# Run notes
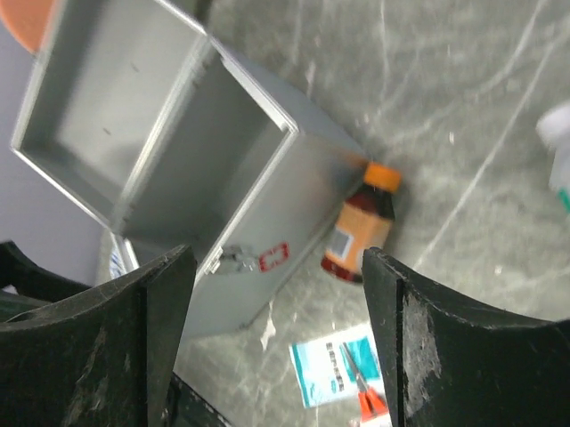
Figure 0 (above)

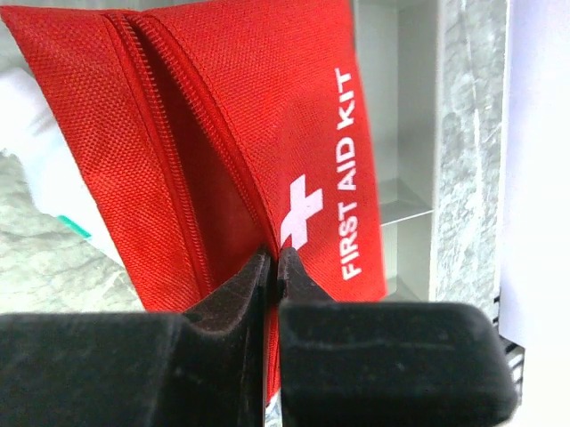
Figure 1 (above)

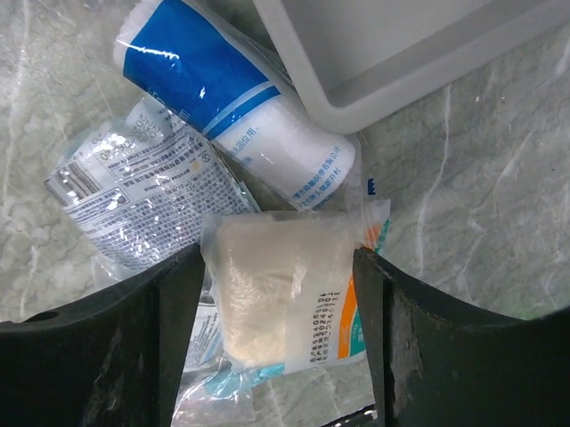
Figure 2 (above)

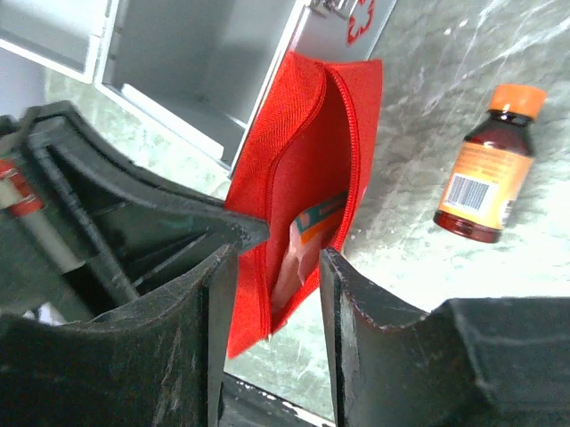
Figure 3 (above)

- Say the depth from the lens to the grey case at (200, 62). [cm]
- 34.8cm
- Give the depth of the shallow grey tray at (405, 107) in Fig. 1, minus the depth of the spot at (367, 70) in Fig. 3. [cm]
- 5.8cm
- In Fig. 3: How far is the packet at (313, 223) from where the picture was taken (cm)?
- 22.9cm
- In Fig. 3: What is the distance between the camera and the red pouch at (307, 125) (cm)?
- 17.1cm
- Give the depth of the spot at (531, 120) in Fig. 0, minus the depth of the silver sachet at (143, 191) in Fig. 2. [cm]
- 11.1cm
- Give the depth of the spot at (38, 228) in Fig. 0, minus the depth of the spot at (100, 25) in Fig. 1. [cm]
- 56.3cm
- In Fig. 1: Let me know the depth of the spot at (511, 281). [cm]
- 42.3cm
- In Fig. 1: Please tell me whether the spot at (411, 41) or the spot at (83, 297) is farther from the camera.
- The spot at (411, 41)
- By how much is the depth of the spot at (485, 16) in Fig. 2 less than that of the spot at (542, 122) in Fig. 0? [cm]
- 10.3cm
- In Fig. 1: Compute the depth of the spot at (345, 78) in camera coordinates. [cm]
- 15.1cm
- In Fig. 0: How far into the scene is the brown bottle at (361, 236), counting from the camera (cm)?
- 28.1cm
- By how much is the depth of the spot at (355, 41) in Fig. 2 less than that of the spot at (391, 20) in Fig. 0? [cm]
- 20.2cm
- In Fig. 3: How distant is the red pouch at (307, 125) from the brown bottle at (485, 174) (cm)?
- 12.5cm
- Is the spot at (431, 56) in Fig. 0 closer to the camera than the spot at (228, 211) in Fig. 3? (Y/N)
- N
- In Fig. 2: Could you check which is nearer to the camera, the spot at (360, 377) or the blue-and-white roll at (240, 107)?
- The blue-and-white roll at (240, 107)
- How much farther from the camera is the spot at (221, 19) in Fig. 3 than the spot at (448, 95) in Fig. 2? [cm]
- 19.9cm
